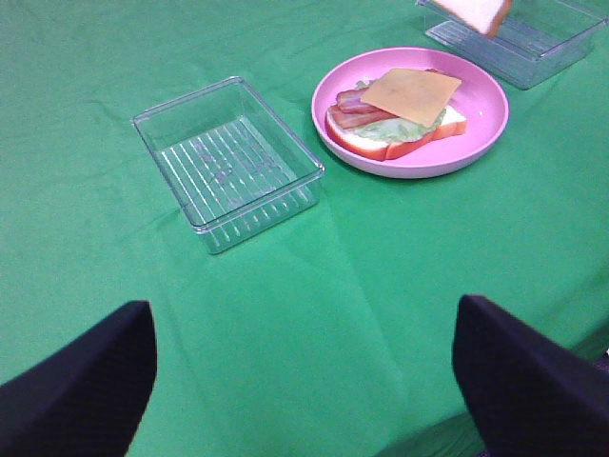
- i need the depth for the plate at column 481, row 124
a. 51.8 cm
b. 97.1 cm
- a. 51.8 cm
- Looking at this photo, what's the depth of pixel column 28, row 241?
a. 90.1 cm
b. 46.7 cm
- b. 46.7 cm
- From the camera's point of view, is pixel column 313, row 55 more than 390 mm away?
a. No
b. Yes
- b. Yes
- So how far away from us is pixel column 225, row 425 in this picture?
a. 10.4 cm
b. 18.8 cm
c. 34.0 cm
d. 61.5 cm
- c. 34.0 cm
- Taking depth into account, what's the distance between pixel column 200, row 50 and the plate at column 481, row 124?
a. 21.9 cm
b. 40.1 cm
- b. 40.1 cm
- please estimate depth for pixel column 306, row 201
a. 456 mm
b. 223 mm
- a. 456 mm
